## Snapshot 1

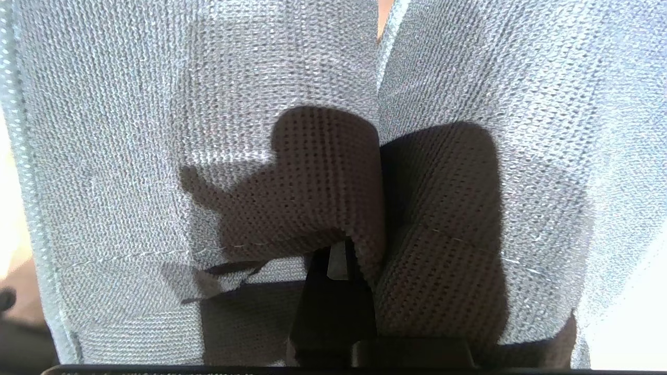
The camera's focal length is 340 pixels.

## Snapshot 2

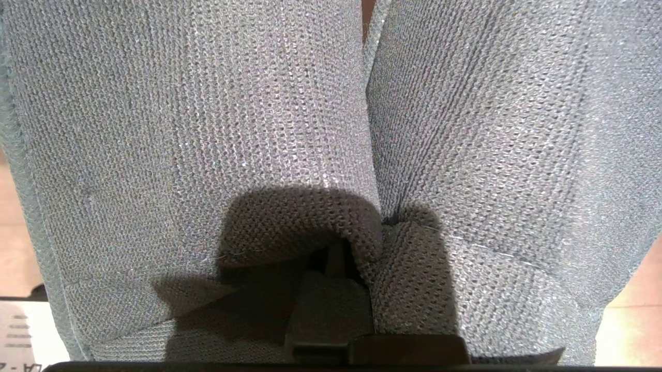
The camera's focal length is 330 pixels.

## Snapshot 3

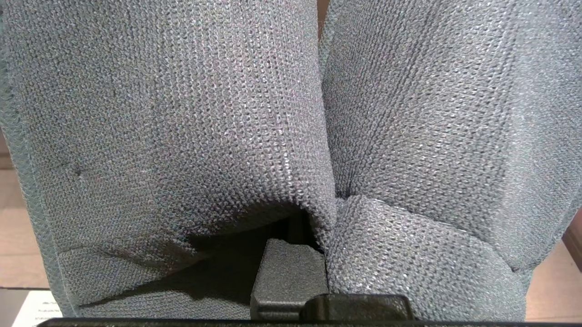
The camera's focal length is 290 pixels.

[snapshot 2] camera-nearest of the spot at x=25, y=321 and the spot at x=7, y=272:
the spot at x=25, y=321
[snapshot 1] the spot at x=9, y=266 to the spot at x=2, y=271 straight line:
1.4 cm
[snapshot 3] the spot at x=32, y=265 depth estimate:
68.4 cm
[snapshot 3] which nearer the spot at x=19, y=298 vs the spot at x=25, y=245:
the spot at x=19, y=298
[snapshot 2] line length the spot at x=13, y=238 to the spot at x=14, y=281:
8.3 cm
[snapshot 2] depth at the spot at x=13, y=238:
64.0 cm
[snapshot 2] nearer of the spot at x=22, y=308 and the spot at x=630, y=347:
the spot at x=22, y=308
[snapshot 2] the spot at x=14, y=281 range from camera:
61.5 cm
